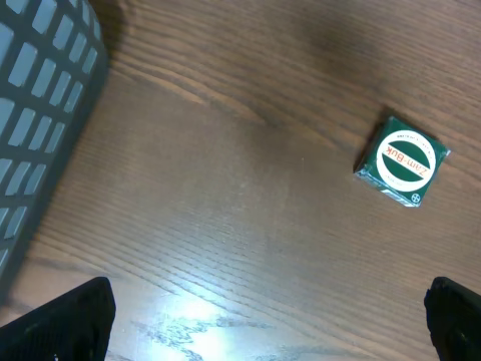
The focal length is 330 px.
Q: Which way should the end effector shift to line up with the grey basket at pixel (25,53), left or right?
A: Left, no doubt.
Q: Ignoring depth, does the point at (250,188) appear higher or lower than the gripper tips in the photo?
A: In the photo, the point at (250,188) appears higher than the gripper tips.
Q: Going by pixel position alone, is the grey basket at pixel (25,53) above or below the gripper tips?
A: The grey basket at pixel (25,53) appears above the gripper tips in the photo.
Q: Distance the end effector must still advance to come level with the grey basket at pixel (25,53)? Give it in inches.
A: It's 5.3in.
